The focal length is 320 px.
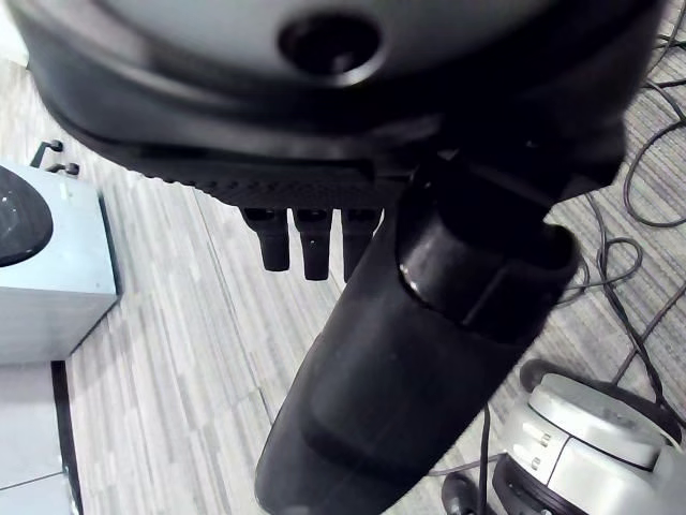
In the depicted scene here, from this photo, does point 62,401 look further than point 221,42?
Yes

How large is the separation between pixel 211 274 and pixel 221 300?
0.324 feet

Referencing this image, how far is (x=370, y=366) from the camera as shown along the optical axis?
71 millimetres

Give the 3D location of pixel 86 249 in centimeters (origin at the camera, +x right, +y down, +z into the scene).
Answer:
(-102.7, -8.5, 122.1)

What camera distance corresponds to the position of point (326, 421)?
82 millimetres

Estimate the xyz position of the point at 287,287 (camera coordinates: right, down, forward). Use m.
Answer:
(-0.186, 0.040, 0.851)

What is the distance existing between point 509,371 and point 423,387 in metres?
0.018

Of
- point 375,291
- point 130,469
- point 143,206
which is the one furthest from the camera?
point 143,206

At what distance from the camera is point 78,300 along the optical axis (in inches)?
45.25

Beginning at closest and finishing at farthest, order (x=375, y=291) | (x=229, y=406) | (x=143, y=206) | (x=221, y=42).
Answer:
(x=221, y=42)
(x=375, y=291)
(x=229, y=406)
(x=143, y=206)

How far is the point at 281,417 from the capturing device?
10.6 cm

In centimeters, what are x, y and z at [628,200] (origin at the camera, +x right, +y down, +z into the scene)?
(41.3, -11.0, 49.3)

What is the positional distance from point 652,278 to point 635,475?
36.4 cm

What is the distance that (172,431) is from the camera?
981 mm

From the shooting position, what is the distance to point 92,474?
3.774 feet

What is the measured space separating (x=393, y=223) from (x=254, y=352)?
2.920 ft

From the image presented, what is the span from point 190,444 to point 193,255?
22.19 inches

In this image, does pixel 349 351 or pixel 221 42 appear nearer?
pixel 221 42

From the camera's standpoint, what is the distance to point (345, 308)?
0.077m

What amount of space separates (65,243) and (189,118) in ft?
5.025

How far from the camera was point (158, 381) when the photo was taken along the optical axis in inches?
41.18

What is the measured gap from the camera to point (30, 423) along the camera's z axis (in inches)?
46.93

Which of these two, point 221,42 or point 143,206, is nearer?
point 221,42
